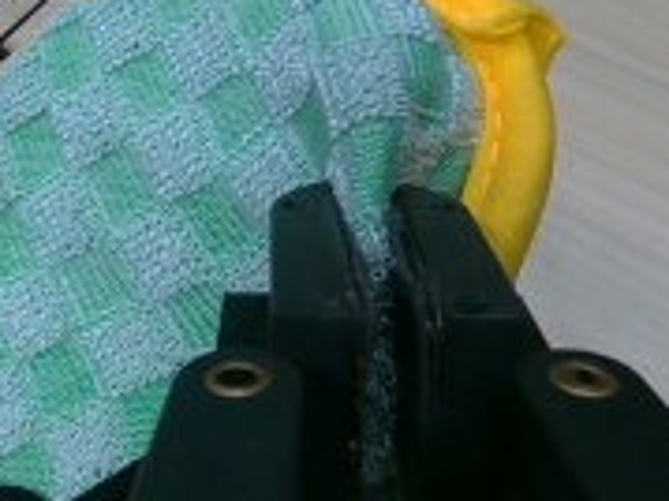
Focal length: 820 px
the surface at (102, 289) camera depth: 12.8 cm
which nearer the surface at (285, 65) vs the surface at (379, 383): the surface at (379, 383)
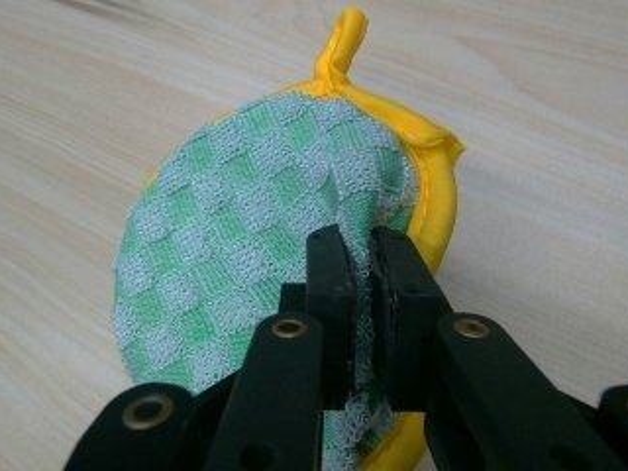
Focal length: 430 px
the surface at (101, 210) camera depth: 19.6 cm
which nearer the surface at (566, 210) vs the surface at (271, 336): the surface at (271, 336)
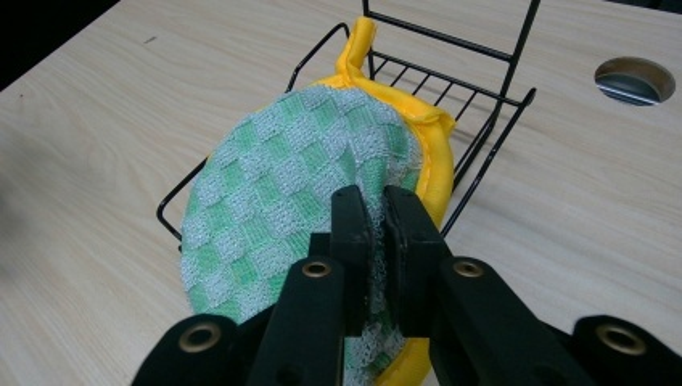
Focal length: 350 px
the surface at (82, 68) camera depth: 39.0 cm
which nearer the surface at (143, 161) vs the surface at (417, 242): the surface at (417, 242)
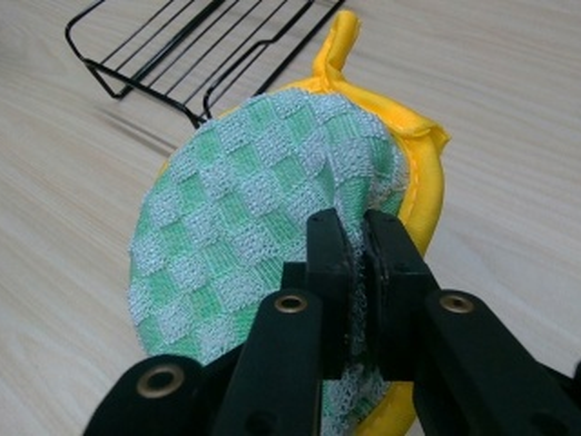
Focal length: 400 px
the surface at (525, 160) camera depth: 24.9 cm
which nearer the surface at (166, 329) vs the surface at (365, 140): the surface at (365, 140)
